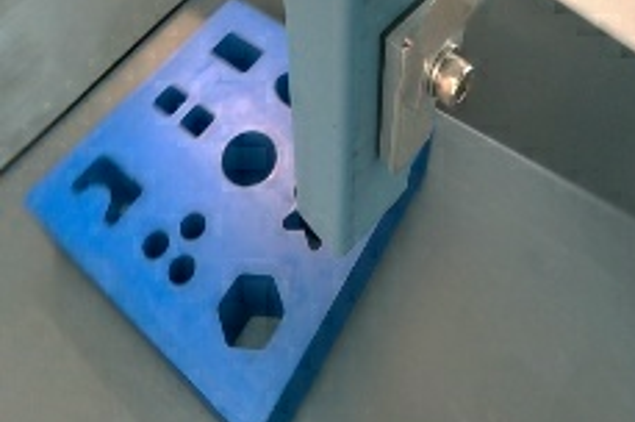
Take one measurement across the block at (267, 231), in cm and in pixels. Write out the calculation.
Physical size: about 23.2 cm
Edge pixels: (133, 91), (348, 316)
Size in the image = sqrt((348 - 133)^2 + (316 - 91)^2) = 311 px
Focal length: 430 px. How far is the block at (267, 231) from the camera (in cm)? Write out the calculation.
Depth = focal length * physical size / size in the image = 430 * 23.2 / 311 = 32.1 cm
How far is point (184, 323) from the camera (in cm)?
27.4
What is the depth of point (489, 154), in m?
0.405
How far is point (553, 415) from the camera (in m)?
0.298
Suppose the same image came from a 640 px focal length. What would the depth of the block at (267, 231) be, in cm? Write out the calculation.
Depth = focal length * physical size / size in the image = 640 * 23.2 / 311 = 47.7 cm
